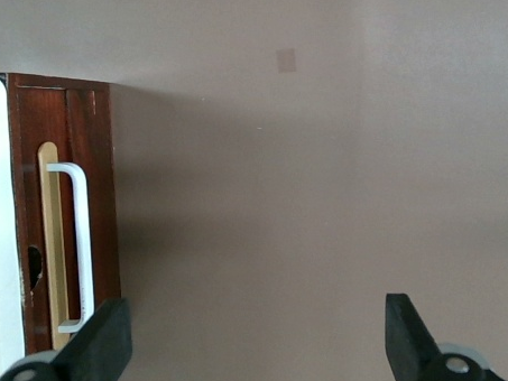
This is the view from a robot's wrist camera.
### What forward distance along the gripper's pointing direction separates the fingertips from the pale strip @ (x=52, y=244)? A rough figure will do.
24 centimeters

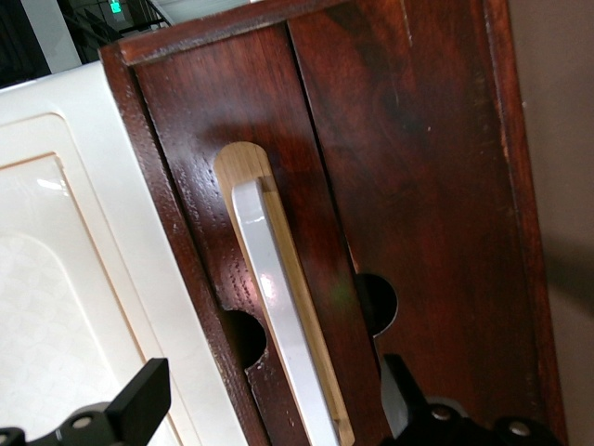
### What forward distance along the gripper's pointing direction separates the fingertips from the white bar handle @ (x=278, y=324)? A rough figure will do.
2 centimeters

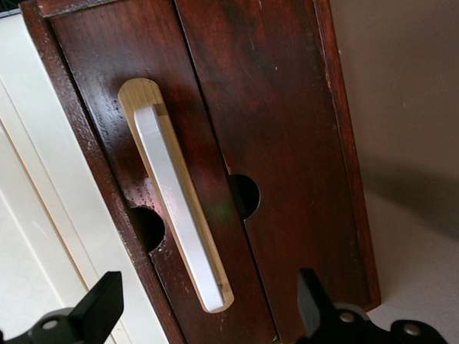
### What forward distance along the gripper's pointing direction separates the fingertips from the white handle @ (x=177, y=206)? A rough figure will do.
4 centimeters

